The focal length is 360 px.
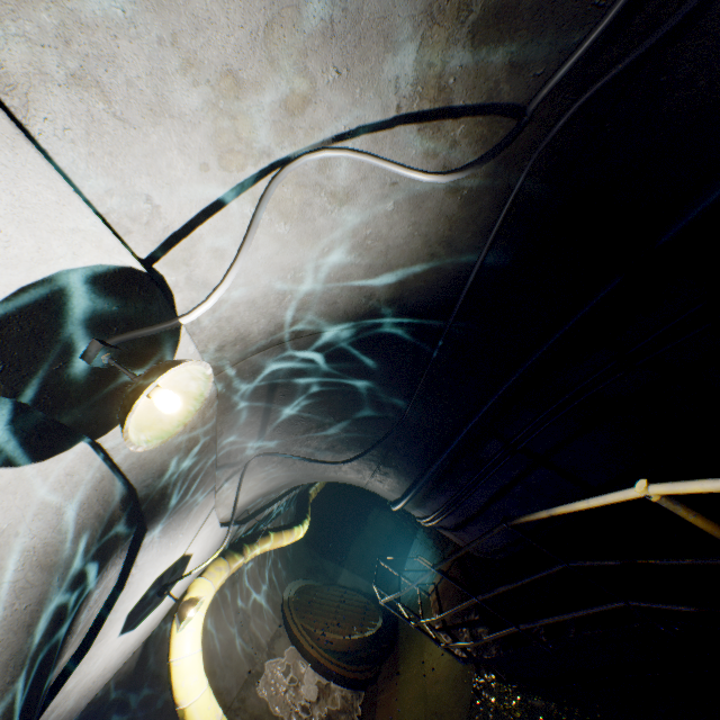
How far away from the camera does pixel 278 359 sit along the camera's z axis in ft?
11.4

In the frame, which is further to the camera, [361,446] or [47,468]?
[361,446]

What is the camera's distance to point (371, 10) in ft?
4.54

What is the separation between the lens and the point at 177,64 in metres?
1.32

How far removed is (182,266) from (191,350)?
623mm

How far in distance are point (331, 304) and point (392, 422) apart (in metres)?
2.16

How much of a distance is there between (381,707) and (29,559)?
9.16 m

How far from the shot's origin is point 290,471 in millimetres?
5496

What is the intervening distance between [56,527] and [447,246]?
306cm

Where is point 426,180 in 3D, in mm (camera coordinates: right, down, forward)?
(321, -860, 1726)

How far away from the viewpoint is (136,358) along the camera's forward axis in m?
2.03

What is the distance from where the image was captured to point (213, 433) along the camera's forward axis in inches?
135

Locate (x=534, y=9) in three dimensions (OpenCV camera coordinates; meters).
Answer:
(0.68, -1.36, 1.40)

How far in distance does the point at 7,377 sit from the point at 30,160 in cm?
86

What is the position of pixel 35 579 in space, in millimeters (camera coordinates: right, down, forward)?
(-1817, 1231, 2016)

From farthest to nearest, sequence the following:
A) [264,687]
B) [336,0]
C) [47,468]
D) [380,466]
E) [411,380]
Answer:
[264,687] → [380,466] → [411,380] → [47,468] → [336,0]

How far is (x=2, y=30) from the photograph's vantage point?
1.01 metres

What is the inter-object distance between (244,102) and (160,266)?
0.93 m

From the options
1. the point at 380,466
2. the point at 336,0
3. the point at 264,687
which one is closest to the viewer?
the point at 336,0

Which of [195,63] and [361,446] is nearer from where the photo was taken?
[195,63]

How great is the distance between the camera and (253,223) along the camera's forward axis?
179 cm

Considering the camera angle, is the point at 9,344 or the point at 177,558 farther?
the point at 177,558

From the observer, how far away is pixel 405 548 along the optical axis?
15.0m
